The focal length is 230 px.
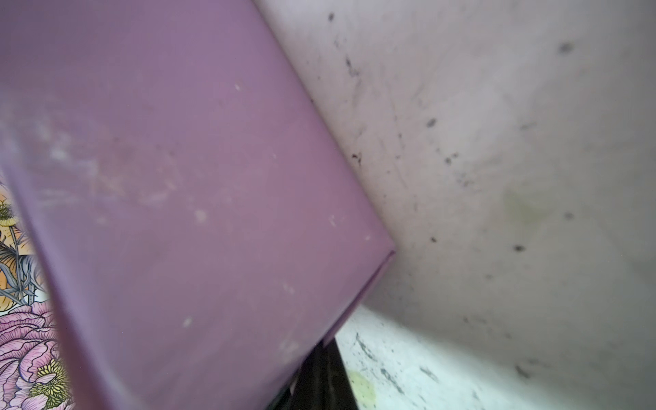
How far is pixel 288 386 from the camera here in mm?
78

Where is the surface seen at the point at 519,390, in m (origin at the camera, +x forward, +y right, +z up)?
(0.068, 0.059, -0.048)

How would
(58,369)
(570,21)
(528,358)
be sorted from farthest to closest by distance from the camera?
(58,369) → (528,358) → (570,21)

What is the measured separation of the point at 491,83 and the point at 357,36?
3.7 cm

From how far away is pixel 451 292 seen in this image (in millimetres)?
74

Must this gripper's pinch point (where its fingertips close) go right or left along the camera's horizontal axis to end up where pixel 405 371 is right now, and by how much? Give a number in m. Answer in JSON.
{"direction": "right", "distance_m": 0.039}

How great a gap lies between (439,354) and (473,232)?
0.162 feet

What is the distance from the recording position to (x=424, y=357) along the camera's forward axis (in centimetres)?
9.2

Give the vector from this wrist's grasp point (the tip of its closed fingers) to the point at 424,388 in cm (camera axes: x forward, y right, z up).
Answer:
(0.3, 4.5, -1.8)

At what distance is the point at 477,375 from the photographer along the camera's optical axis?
7.7cm

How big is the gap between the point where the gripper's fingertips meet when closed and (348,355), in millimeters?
50

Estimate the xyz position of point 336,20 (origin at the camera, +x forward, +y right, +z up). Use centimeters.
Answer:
(6.8, 0.4, 5.5)

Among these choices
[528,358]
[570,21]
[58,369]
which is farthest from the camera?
[58,369]

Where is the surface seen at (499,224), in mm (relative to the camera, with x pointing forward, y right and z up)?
(58, 45, -2)

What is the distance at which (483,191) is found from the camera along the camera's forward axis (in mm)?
58

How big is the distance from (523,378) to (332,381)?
0.055 meters

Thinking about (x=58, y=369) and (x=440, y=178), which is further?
(x=58, y=369)

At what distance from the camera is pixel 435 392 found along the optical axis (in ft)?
0.307

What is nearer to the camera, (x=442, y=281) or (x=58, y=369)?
(x=442, y=281)

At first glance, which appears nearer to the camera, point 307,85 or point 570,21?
point 570,21

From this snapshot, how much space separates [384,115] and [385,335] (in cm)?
8.7

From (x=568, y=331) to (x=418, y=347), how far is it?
0.159 ft

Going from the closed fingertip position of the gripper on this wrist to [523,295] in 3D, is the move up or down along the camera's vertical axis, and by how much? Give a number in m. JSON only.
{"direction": "up", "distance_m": 0.032}

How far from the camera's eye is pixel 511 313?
2.48 inches

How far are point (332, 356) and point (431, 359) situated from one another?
41mm

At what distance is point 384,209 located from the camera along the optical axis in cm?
8.1

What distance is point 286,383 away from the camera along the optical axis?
7.5 centimetres
